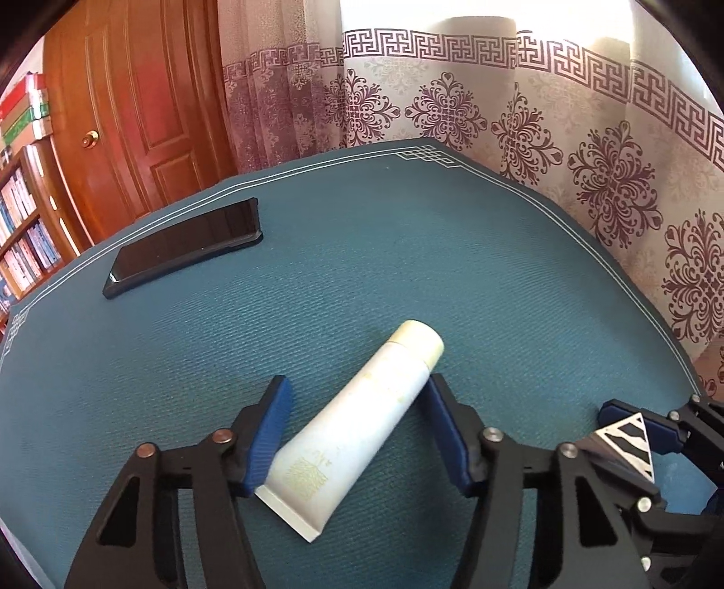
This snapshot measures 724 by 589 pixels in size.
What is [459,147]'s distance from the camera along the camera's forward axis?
14.54 inches

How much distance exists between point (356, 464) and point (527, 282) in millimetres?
163

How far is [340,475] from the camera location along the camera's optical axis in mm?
82

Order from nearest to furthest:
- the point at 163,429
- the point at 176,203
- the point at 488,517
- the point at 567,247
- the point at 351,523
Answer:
the point at 488,517 → the point at 351,523 → the point at 163,429 → the point at 567,247 → the point at 176,203

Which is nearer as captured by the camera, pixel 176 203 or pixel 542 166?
pixel 542 166

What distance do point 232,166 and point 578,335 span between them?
120.9cm

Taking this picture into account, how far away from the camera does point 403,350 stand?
111 millimetres

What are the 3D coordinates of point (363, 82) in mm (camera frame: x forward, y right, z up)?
(309, 10, 335)

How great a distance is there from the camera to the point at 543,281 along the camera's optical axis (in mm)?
169

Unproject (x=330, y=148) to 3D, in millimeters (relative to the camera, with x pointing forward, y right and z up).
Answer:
(568, -61, 374)

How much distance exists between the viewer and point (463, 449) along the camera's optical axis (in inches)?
2.79

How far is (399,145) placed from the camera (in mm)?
356

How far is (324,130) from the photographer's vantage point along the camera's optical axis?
20.85 inches

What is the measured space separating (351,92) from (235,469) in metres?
0.46

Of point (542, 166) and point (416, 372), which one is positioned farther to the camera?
point (542, 166)

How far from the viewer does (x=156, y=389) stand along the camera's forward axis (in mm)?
126

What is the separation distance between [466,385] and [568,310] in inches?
4.01
